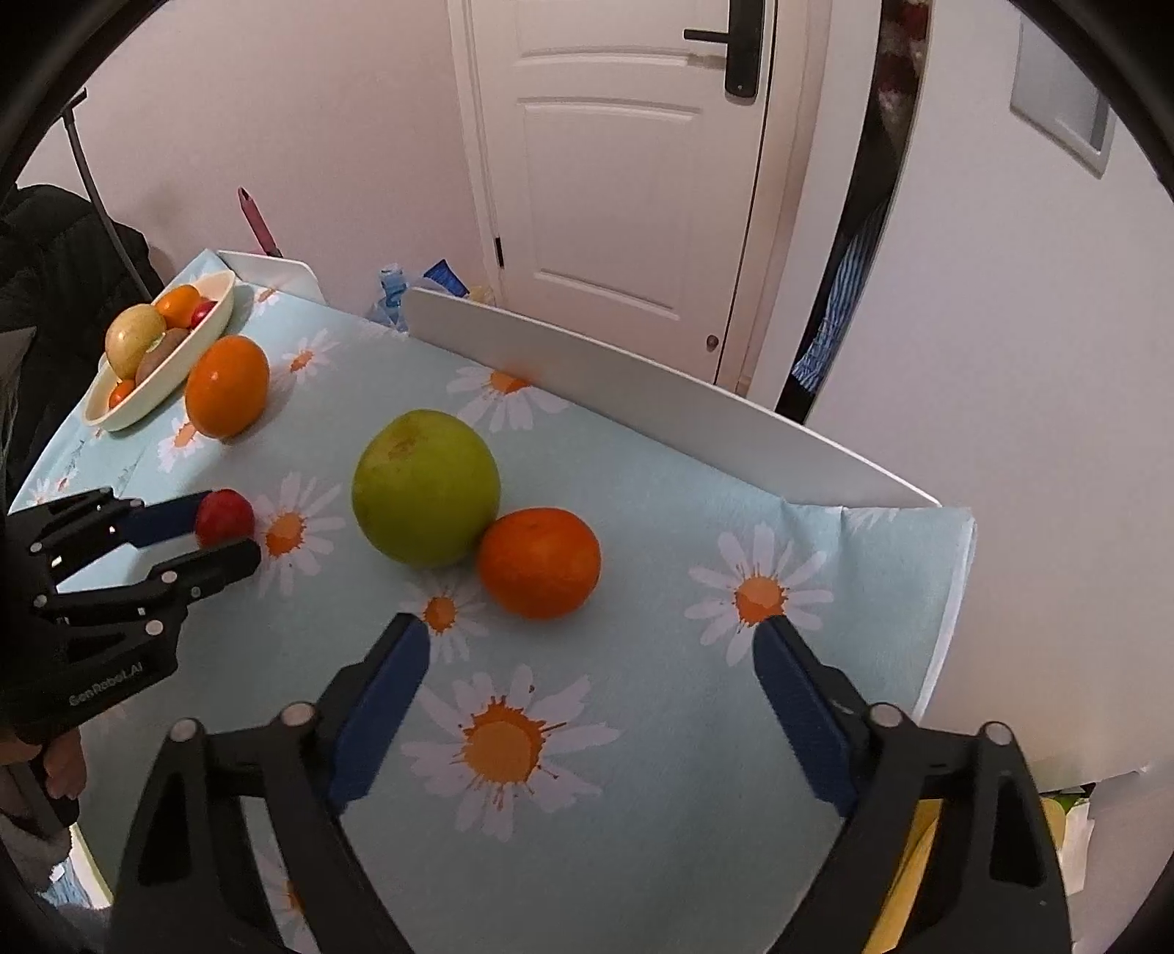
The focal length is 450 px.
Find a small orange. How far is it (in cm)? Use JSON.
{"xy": [540, 562], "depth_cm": 12.8}
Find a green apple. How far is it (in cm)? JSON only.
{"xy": [426, 489], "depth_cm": 12.6}
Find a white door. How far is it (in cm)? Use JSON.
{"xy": [624, 162], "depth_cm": 83.3}
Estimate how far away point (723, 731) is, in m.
0.125
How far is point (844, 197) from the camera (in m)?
0.126
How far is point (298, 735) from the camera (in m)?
0.058
